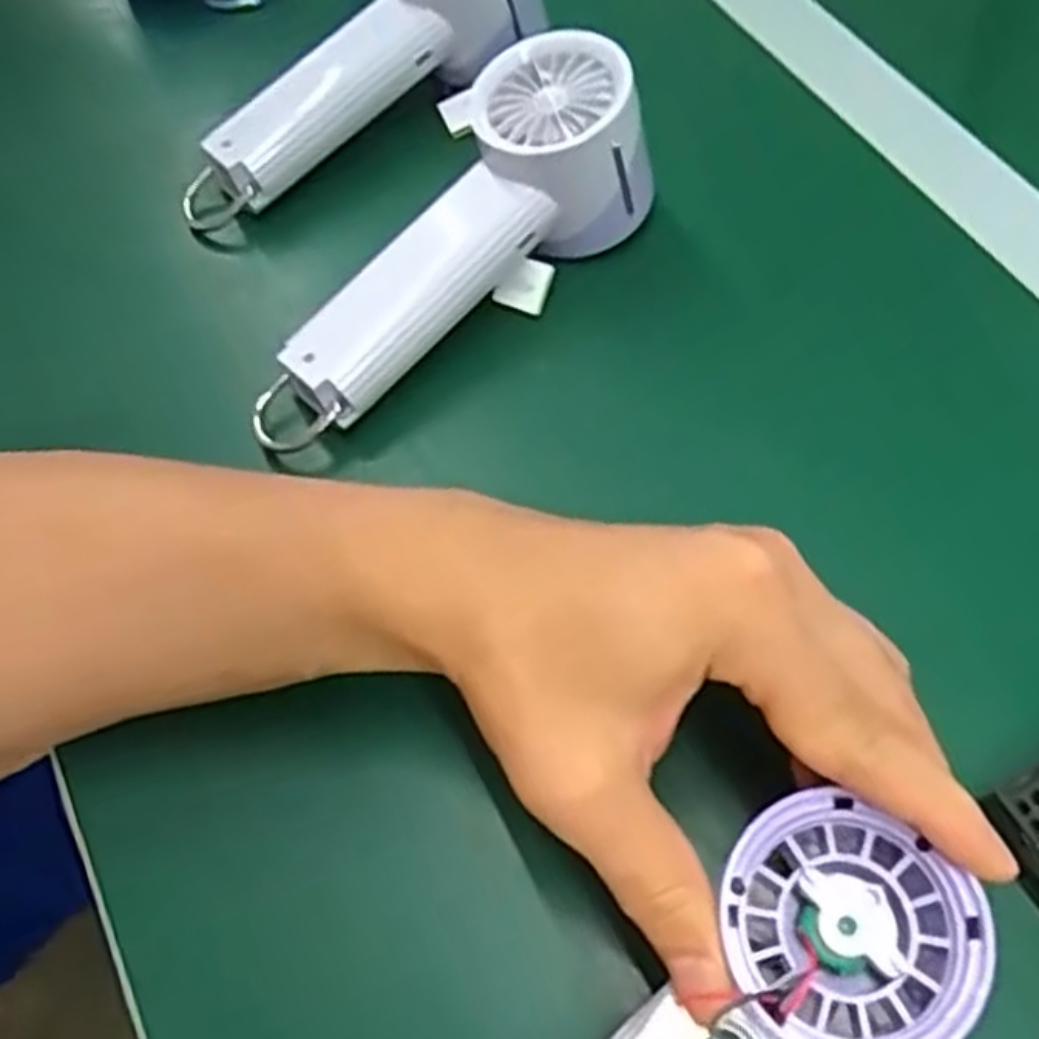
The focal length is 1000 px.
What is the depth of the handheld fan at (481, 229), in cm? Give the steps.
Edges: (252, 413), (646, 146)
Physical size ≈ 18.6 cm
Size in pixels = √((646 − 252)² + (413 − 146)²) = 476 px
Distance from the camera = focal length × physical size / size in pixels = 1000 × 18.6 / 476 = 39.1 cm
